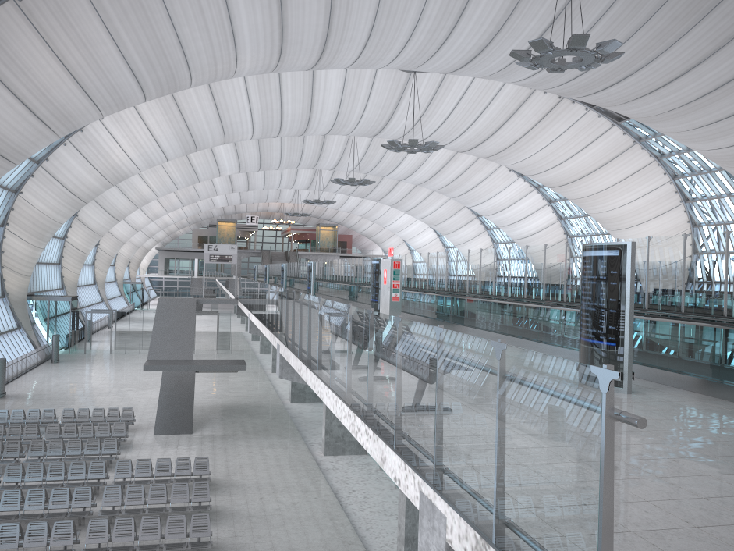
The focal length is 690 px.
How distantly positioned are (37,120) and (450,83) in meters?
26.3

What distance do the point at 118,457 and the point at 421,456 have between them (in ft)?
68.4

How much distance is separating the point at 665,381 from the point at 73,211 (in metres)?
44.8

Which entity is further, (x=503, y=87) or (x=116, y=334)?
(x=116, y=334)

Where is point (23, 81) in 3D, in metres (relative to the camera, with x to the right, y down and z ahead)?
(-12.66, -7.15, 25.60)

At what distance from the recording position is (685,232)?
174ft

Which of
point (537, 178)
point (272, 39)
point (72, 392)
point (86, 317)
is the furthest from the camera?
point (537, 178)

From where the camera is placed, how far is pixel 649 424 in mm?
6713

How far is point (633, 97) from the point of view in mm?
35955

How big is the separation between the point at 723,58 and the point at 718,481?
3215cm

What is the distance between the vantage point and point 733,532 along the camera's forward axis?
387 cm

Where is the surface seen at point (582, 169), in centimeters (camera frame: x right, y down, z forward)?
(1623, -797, 5198)

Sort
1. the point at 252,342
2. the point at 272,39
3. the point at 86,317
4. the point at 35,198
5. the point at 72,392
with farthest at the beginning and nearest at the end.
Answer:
1. the point at 252,342
2. the point at 86,317
3. the point at 35,198
4. the point at 72,392
5. the point at 272,39

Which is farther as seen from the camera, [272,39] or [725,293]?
[272,39]

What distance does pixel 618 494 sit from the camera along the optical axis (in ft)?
14.8

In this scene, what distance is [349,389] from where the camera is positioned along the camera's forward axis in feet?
23.7

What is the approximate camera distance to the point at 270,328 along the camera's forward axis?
16.0m

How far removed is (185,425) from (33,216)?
2372 cm

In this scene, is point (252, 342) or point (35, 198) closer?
point (35, 198)

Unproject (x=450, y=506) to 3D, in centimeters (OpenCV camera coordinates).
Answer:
(51, 139, 419)

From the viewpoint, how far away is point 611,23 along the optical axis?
98.8 feet

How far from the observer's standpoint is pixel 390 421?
5601mm

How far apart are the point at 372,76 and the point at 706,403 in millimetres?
38913
